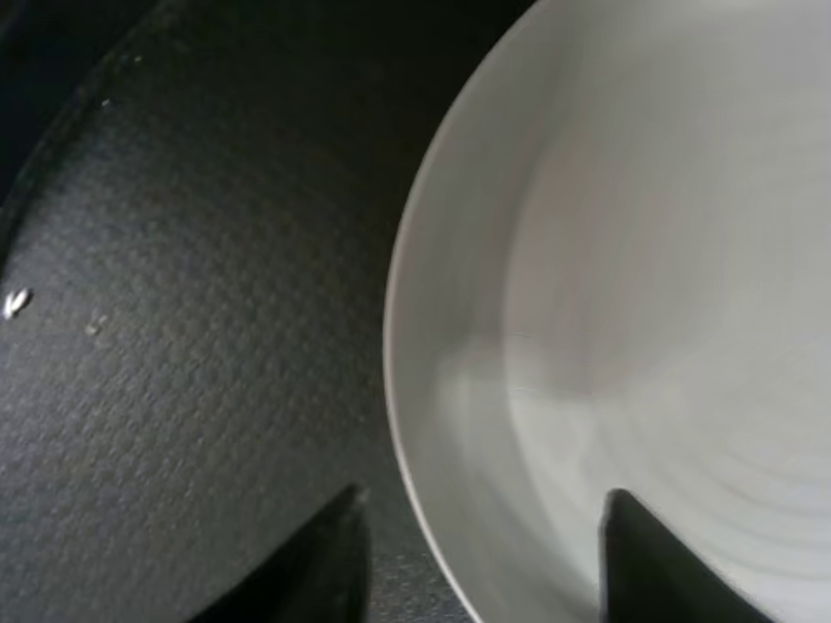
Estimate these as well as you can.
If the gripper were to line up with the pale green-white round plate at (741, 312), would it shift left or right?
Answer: Right.
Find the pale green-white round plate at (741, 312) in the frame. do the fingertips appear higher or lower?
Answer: Lower.
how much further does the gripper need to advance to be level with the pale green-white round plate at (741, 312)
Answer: Approximately 1.7 inches.
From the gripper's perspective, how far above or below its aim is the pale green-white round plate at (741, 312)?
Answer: Up 0.7 inches.
